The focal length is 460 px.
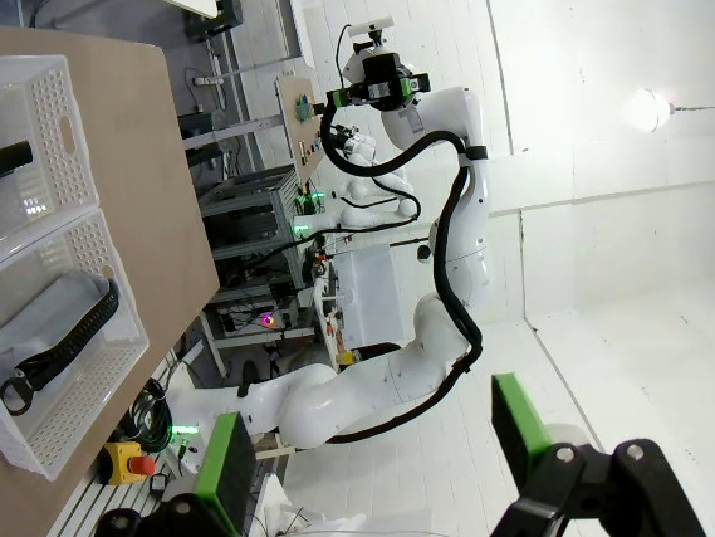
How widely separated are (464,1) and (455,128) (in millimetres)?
3316

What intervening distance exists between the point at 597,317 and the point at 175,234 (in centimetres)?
398.0

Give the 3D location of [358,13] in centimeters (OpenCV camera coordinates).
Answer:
(1.0, -215.2, 344.6)

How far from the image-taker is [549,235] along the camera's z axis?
3938 mm

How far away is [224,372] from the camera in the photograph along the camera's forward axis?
3.038 meters

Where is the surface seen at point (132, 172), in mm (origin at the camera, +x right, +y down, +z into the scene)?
(-409, -174, 751)

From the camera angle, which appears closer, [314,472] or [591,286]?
[314,472]

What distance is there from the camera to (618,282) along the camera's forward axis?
4.003 m

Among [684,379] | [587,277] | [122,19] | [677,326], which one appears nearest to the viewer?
[122,19]

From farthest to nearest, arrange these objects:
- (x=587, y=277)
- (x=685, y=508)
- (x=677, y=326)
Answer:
(x=587, y=277), (x=677, y=326), (x=685, y=508)

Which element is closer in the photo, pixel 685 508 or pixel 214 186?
pixel 685 508

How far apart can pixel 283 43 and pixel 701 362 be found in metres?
4.362

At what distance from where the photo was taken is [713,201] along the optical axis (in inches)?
141.31

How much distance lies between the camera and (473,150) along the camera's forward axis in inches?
30.07

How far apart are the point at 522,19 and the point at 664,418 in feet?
10.815

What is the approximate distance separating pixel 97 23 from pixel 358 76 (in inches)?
78.37

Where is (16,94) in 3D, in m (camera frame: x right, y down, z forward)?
(-0.444, -0.227, 0.446)

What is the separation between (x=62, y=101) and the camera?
47.7 cm

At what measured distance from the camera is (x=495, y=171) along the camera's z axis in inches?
149.54

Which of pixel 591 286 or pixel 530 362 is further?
pixel 591 286

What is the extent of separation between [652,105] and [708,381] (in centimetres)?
204.0

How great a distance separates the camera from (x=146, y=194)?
2.606 ft

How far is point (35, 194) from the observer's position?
19.26 inches
